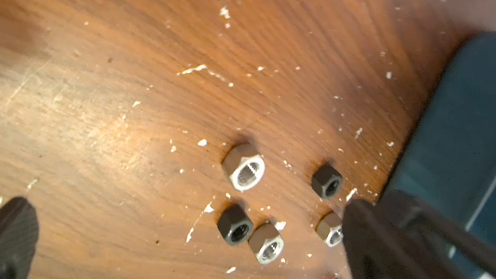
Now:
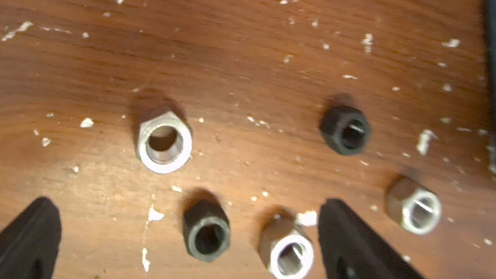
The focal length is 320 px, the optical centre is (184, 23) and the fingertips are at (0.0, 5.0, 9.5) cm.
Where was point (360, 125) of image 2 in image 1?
[337, 183]
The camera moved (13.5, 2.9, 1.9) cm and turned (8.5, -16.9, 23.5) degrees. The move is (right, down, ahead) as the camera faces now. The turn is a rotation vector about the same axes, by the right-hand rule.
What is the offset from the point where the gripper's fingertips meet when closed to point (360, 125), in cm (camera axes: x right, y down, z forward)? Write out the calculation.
Match in image 1: (337, 183)
Lens distortion: small
Without the rotation = (337, 183) rotated by (-8.5, 16.9, -23.5) degrees = (587, 172)
Parallax in x = 587 − 360 = 227 px
Pixels from centre = 587 − 184 = 403 px
Depth = (focal length × move right − pixels from centre × move ahead) ÷ parallax = (320 × 13.5 − 403 × 1.9) ÷ 227 = (4320 − 765.7) ÷ 227 = 3554.3 ÷ 227 = 15.7 cm
Right of the camera ≈ 8.7 cm
Down from the camera ≈ 4.6 cm
Offset = (right, down, depth) − fingertips = (8.7, 4.6, 15.7) − (0.0, 5.0, 9.5) = (8.7, -0.4, 6.2) cm
Would closing now pinch that exact spot? no
